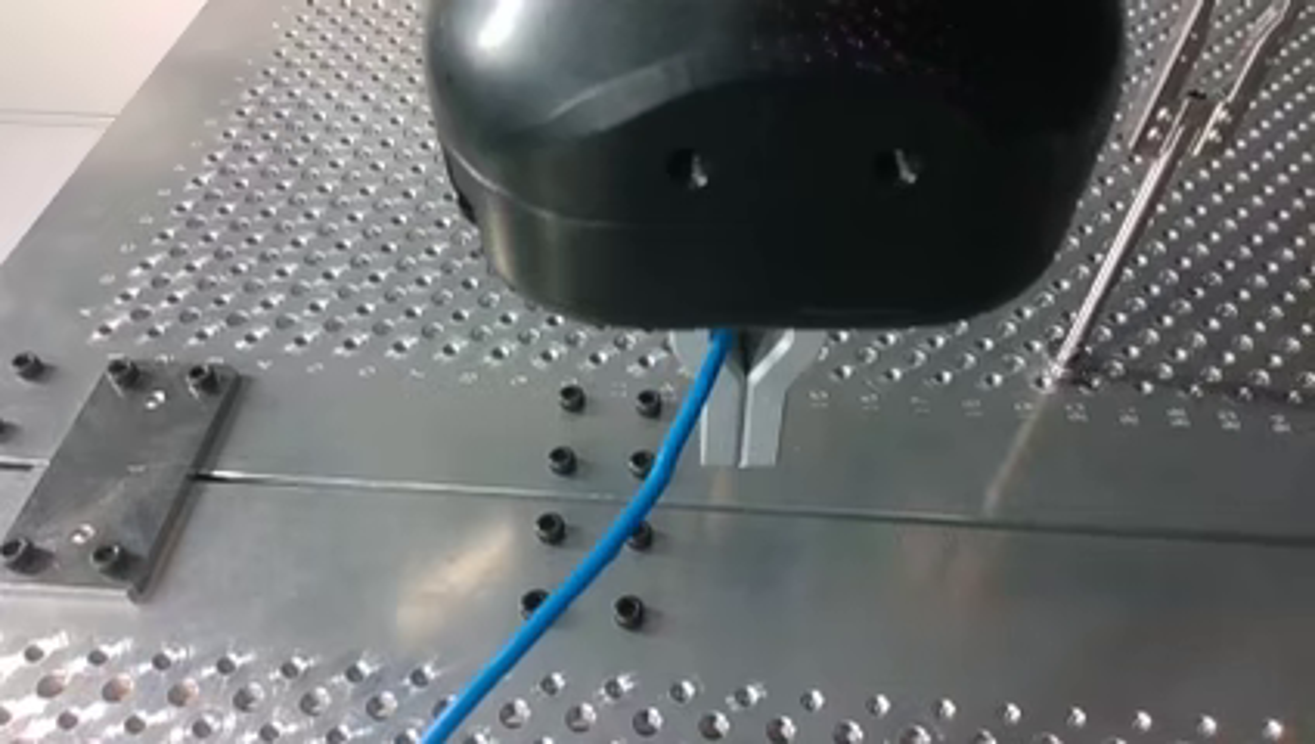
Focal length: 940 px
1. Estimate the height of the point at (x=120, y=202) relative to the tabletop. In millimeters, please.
0
